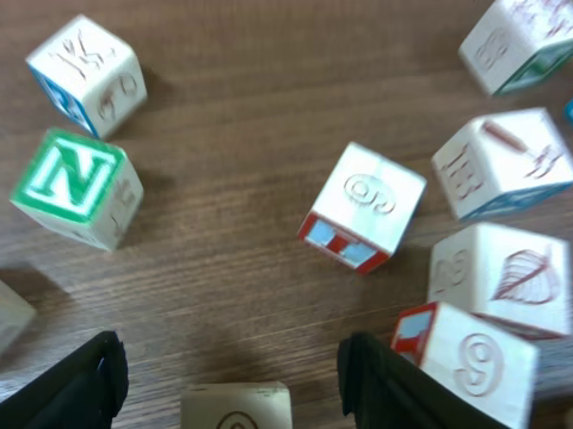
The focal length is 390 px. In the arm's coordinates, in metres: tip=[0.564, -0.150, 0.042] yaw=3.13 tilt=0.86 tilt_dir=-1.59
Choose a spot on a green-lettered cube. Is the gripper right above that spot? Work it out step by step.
Green-lettered cube: pixel (76, 191)
Going straight down, the gripper lands at: (232, 360)
Gap right in the picture ≈ -0.053 m
Gap up in the picture ≈ 0.050 m
Picture right, in the arm's axes = (cos(yaw), sin(yaw)) = (cos(3.13), sin(3.13)) = (-1.000, 0.012)
Picture up, in the arm's axes = (-sin(yaw), cos(yaw)) = (-0.012, -1.000)
Move = gap right × picture right + gap up × picture up = -0.053 × (-1.000, 0.012) + 0.050 × (-0.012, -1.000) = (0.052, -0.051) m
New position = tip + move = (0.564, -0.150) + (0.052, -0.051) = (0.616, -0.201) m
Length of the move = √(0.052² + (-0.051)²) = 0.073 m
Lined up (within 0.02 m)? 0.073 ≥ 0.02, so no
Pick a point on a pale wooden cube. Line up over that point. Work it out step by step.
Pale wooden cube: pixel (478, 359)
Going straight down, the gripper lands at: (232, 360)
Gap right in the picture ≈ 0.070 m
Gap up in the picture ≈ 0.000 m
Picture right, in the arm's axes = (cos(yaw), sin(yaw)) = (cos(3.13), sin(3.13)) = (-1.000, 0.012)
Picture up, in the arm's axes = (-sin(yaw), cos(yaw)) = (-0.012, -1.000)
Move = gap right × picture right + gap up × picture up = 0.070 × (-1.000, 0.012) + 0.000 × (-0.012, -1.000) = (-0.070, 0.001) m
New position = tip + move = (0.564, -0.150) + (-0.070, 0.001) = (0.494, -0.149) m
Length of the move = √((-0.070)² + 0.001²) = 0.070 m
Already lined up (within 0.02 m)? 0.070 ≥ 0.02, so no
